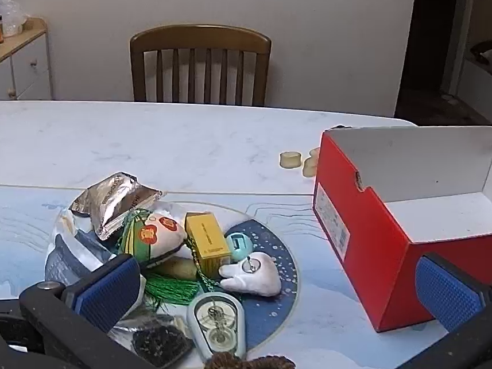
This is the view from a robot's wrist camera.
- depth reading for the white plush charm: 40.1 cm
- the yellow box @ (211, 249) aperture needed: 3.4 cm
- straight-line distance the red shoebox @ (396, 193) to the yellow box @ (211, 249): 30.3 cm
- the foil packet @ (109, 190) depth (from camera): 45.4 cm
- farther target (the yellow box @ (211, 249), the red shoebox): The red shoebox
